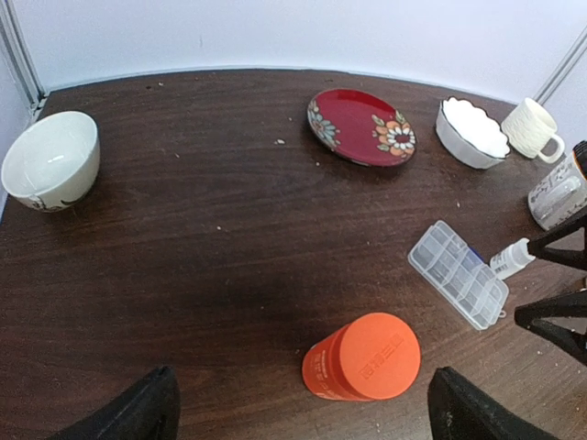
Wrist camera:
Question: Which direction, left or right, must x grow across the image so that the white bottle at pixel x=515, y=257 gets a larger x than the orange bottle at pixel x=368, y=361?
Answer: Right.

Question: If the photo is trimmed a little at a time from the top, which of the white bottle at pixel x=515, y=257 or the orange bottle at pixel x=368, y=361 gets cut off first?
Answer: The white bottle.

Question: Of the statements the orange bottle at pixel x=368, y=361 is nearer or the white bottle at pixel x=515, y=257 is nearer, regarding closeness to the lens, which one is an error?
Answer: The white bottle is nearer.

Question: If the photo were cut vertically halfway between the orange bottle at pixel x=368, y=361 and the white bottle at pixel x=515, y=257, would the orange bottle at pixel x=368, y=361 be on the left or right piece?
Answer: Left.

